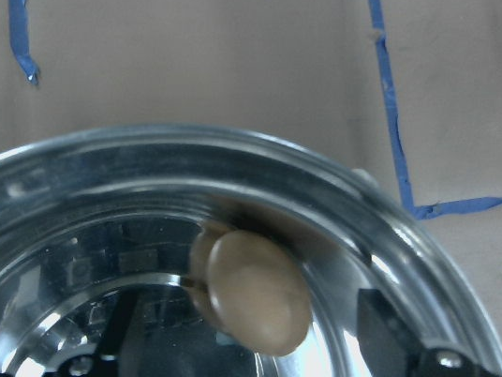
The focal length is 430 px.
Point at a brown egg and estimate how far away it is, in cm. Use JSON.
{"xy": [256, 283], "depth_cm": 18.4}
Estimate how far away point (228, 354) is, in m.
0.215
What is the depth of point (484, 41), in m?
0.348
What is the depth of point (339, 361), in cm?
19.7
